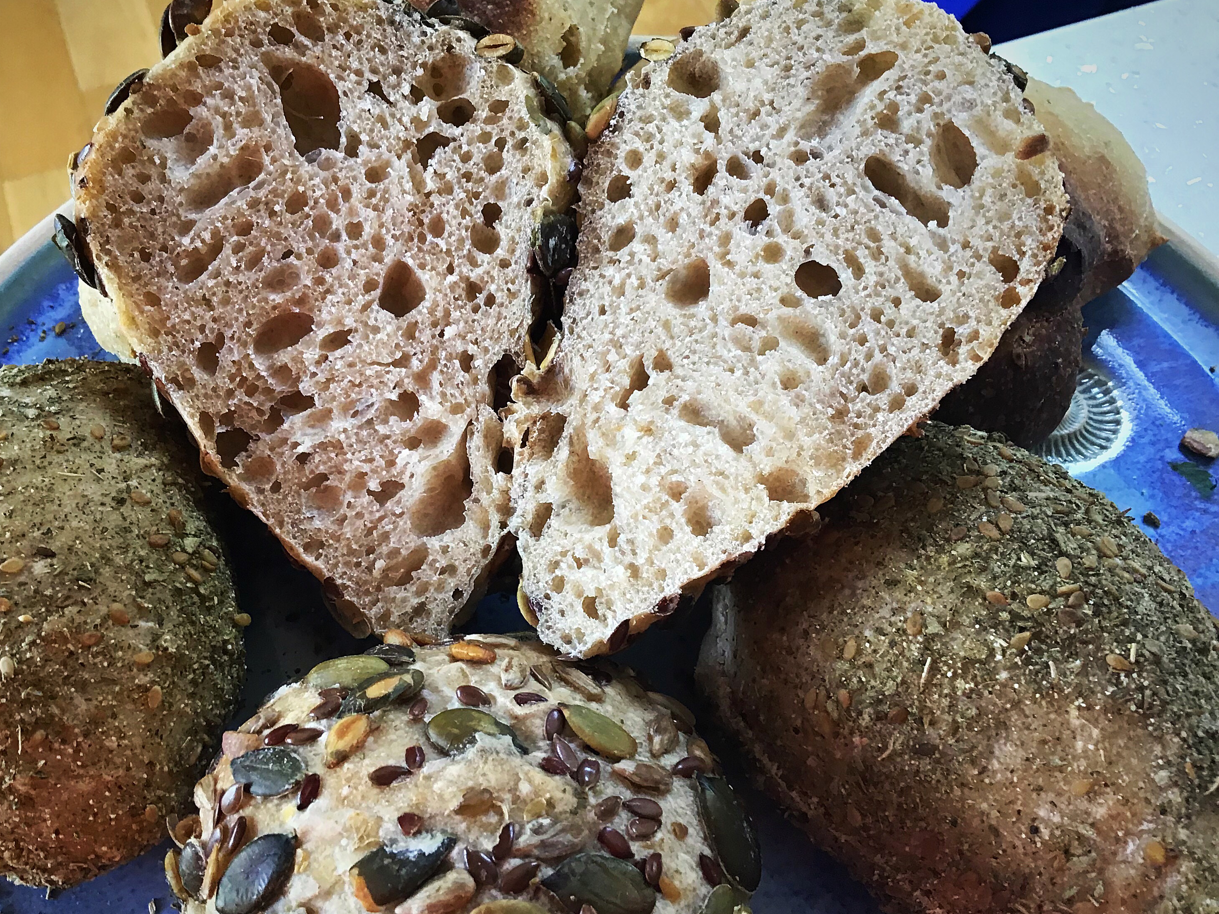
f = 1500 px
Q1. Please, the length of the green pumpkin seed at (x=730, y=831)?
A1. Estimated 1.5 centimetres.

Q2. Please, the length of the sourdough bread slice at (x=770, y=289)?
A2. Estimated 9.2 centimetres.

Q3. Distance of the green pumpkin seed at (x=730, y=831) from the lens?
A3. About 17.5 centimetres from the camera.

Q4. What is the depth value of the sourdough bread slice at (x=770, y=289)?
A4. Estimated at 18.7 centimetres.

